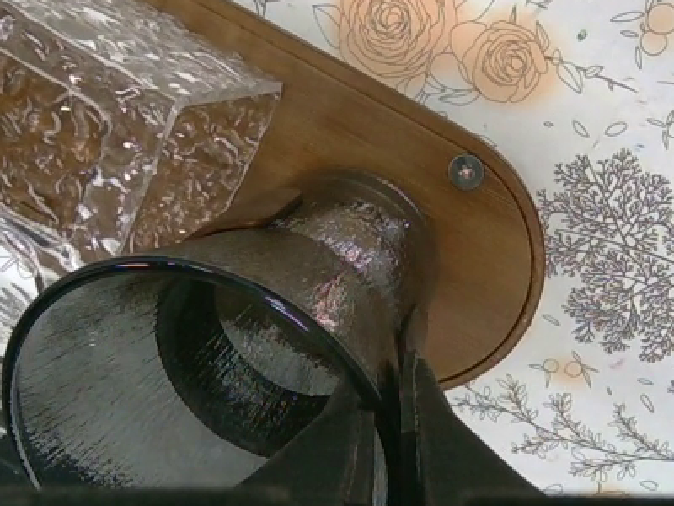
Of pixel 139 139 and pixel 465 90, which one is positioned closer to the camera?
pixel 139 139

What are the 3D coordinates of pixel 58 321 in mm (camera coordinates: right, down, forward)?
(-53, 13, 132)

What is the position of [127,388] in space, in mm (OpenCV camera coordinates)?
(-48, 31, 156)

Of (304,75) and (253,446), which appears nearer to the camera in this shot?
(253,446)

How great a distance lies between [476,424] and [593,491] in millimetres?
59

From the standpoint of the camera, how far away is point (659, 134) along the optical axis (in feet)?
0.73

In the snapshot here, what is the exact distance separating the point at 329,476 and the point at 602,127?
0.610 ft

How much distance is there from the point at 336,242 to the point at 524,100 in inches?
4.25

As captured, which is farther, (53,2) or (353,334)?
(53,2)

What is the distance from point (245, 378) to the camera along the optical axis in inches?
6.94

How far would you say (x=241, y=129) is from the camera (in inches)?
8.19

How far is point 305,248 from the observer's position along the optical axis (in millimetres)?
144

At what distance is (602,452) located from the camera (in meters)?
0.26

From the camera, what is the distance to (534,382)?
0.845 feet

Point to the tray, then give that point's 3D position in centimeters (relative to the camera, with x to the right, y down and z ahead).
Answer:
[349,110], at (0.4, -4.5, 21.5)

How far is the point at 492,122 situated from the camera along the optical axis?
0.23 meters

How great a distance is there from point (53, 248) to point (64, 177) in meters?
0.09

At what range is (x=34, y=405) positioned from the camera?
0.14 metres
